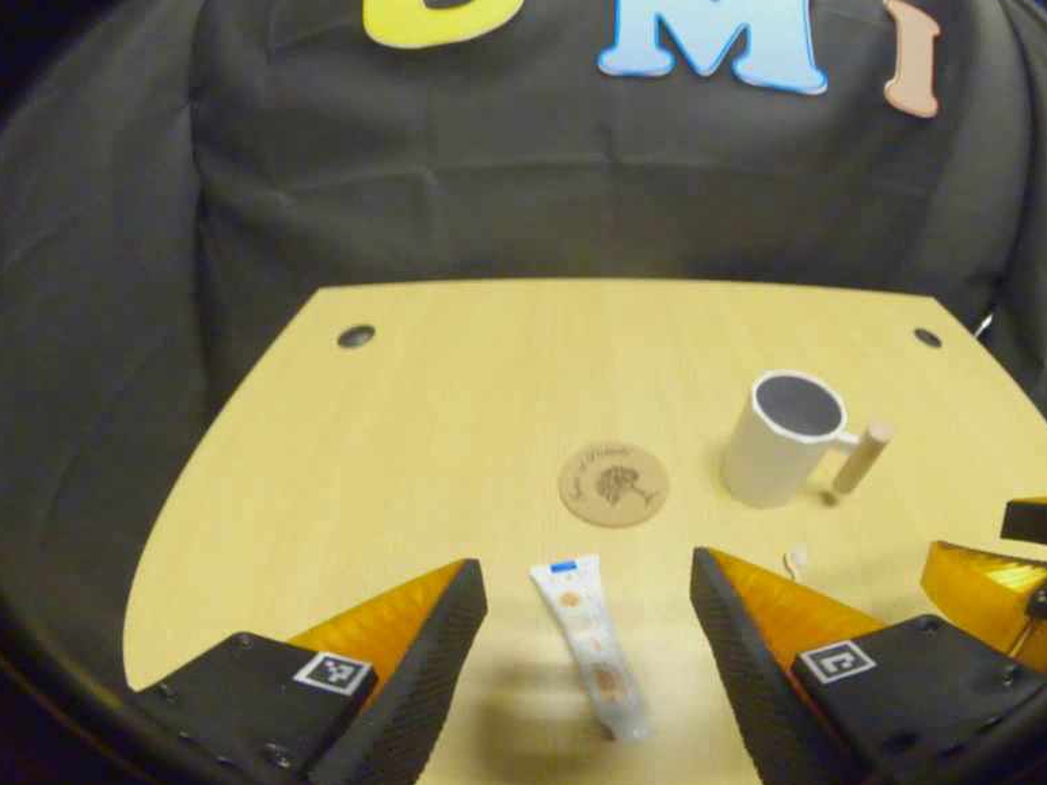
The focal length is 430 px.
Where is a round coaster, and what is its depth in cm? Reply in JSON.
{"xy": [612, 475], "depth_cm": 39.5}
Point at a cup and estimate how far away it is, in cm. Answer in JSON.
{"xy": [799, 393], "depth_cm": 35.9}
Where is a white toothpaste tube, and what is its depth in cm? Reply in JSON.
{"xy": [570, 579], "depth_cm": 29.7}
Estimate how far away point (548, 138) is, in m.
0.74
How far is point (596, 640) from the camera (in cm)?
24.9
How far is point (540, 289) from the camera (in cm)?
73.4
